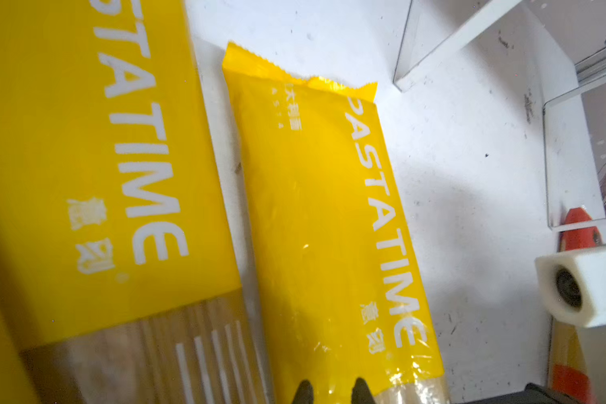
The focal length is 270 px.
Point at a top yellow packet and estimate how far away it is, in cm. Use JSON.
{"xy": [347, 324], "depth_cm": 12.4}
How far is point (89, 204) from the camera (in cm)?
8.5
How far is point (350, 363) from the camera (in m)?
0.122
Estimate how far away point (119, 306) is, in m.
0.084
